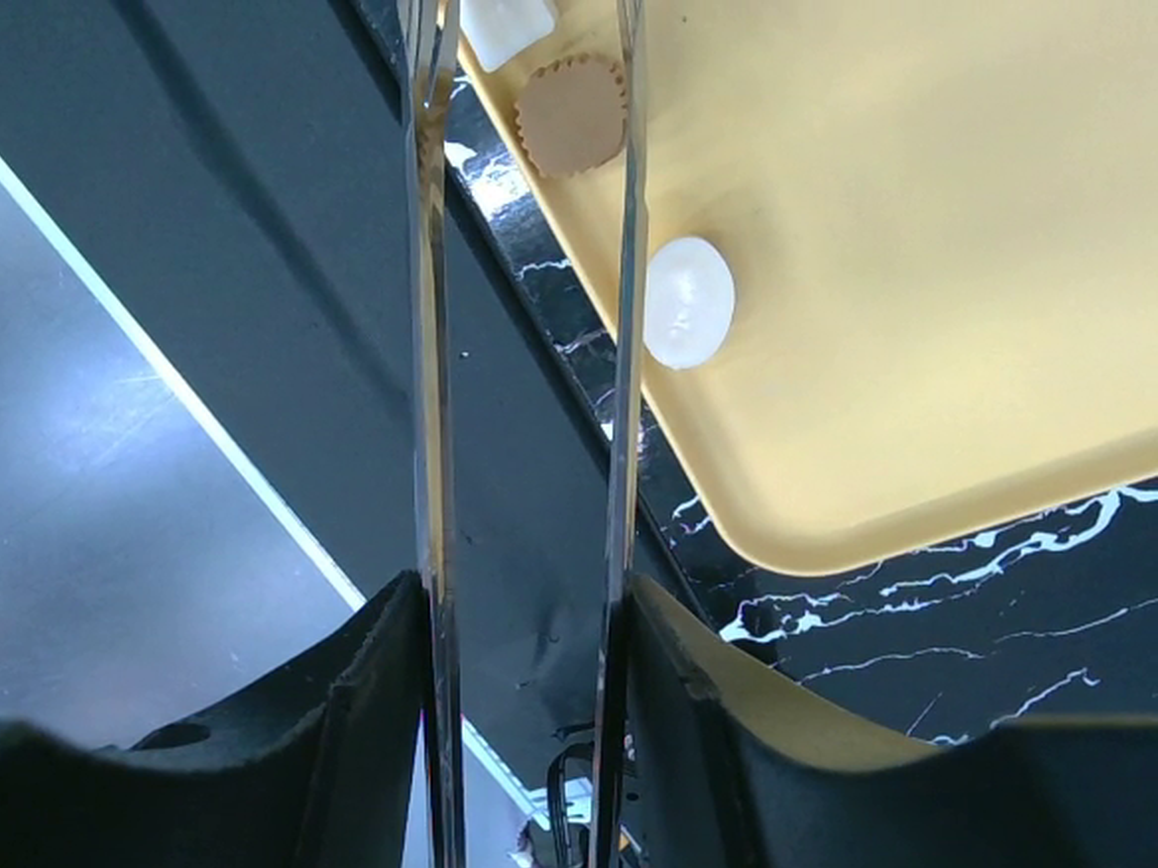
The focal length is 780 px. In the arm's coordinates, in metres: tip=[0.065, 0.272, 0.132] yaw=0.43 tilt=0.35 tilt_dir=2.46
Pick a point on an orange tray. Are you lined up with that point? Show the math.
Orange tray: pixel (917, 177)
Spot straight below the gripper: (586, 346)
Gap right in the image ~ 0.089 m
Gap up in the image ~ 0.055 m
Image right, in the arm's axes = (cos(yaw), sin(yaw)) = (cos(0.43), sin(0.43)) = (0.909, 0.417)
Image up, in the arm's axes = (-sin(yaw), cos(yaw)) = (-0.417, 0.909)
Move = gap right * image right + gap up * image up = 0.089 * (0.909, 0.417) + 0.055 * (-0.417, 0.909) = (0.058, 0.087) m
Goal = tip + move = (0.065, 0.272) + (0.058, 0.087) = (0.123, 0.359) m
Length of the move = sqrt(0.058**2 + 0.087**2) = 0.105 m
Lined up (within 0.02 m)? 0.105 >= 0.02, so no
